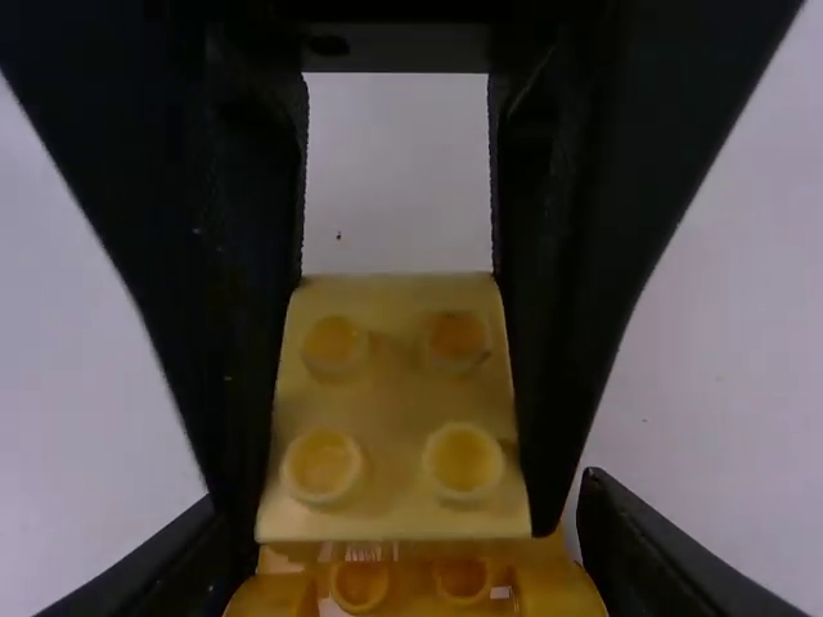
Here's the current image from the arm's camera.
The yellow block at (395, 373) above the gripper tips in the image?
Yes.

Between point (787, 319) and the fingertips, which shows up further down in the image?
The fingertips.

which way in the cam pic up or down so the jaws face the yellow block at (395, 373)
Up.

